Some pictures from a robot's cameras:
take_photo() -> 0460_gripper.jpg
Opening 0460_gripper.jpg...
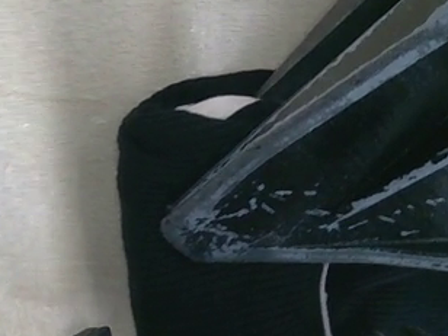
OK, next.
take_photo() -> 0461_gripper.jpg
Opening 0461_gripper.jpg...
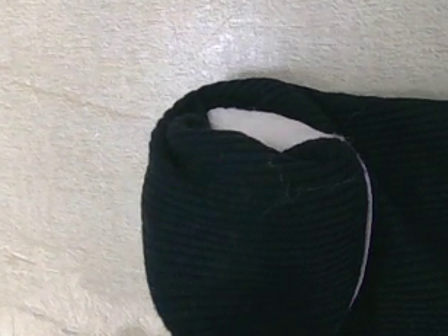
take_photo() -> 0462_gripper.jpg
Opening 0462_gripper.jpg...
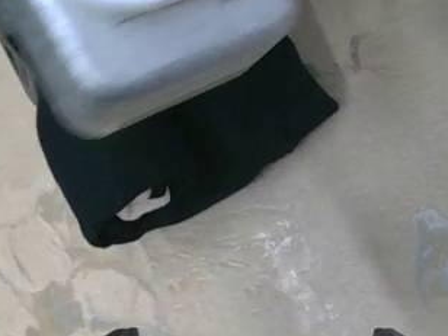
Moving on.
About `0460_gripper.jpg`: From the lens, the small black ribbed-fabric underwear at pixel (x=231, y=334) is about 0.144 m away.
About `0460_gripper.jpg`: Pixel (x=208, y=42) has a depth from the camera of 0.160 m.
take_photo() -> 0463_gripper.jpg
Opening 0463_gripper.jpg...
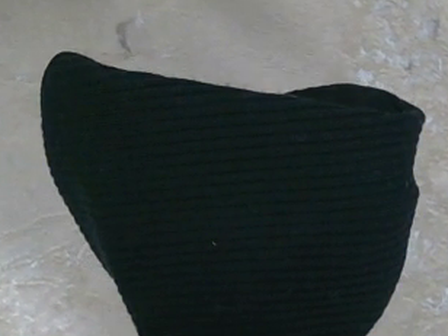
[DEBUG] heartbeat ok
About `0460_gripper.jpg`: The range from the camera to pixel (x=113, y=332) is 0.174 m.
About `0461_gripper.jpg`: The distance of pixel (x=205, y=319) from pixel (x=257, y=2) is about 0.072 m.
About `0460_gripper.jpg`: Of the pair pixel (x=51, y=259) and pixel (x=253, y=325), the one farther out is pixel (x=51, y=259).
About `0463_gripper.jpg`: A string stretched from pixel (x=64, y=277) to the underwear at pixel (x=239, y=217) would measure 0.149 m.
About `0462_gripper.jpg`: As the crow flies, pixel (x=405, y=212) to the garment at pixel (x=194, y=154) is 0.081 m.
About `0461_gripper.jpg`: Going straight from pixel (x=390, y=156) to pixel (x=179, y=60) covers 0.055 m.
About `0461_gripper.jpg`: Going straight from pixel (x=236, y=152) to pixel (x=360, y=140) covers 0.038 m.
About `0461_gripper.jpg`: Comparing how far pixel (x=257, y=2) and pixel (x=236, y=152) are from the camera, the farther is pixel (x=257, y=2).
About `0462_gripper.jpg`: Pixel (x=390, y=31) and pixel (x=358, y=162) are 0.048 m apart.
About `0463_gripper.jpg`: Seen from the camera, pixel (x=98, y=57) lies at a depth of 0.227 m.
